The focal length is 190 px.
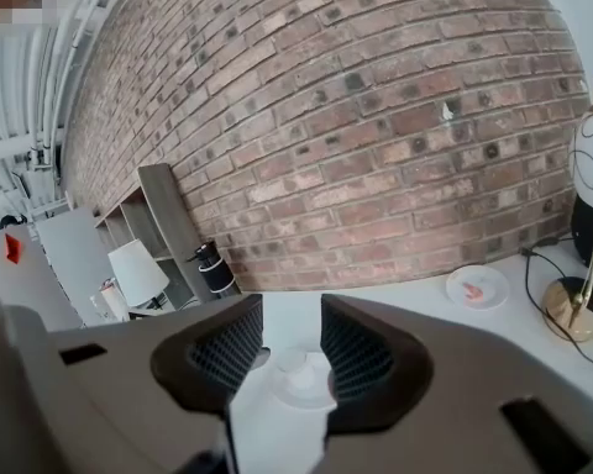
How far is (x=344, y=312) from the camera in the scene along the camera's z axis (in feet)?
0.281

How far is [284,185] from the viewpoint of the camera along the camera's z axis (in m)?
0.478

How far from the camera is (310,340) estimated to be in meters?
0.449

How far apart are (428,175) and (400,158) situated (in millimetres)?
74

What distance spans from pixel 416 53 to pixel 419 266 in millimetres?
508

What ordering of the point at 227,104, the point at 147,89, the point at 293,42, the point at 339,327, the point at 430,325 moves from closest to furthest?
the point at 430,325
the point at 339,327
the point at 293,42
the point at 227,104
the point at 147,89

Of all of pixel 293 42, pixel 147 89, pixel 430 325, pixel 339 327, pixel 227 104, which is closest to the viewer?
pixel 430 325

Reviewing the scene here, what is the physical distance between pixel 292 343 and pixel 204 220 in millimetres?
502

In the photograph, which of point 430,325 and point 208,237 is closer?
point 430,325

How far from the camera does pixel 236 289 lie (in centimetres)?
63.6

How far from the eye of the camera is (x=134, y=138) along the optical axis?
24.01 inches

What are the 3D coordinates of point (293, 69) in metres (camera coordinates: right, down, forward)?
(-0.005, -0.386, 0.331)

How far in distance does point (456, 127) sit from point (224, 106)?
586mm

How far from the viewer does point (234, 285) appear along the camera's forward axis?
624mm

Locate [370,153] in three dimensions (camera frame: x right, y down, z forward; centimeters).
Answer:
(16.6, -18.2, 37.5)

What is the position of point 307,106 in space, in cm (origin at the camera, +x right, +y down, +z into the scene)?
(2.6, -29.8, 36.6)

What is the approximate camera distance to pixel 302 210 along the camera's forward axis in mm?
495

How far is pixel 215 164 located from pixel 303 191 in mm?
293

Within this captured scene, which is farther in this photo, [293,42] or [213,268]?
[213,268]

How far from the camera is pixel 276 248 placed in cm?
58.5

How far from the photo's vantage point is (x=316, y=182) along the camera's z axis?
445 millimetres

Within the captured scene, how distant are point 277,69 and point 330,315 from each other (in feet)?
1.655

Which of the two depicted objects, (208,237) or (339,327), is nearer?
(339,327)
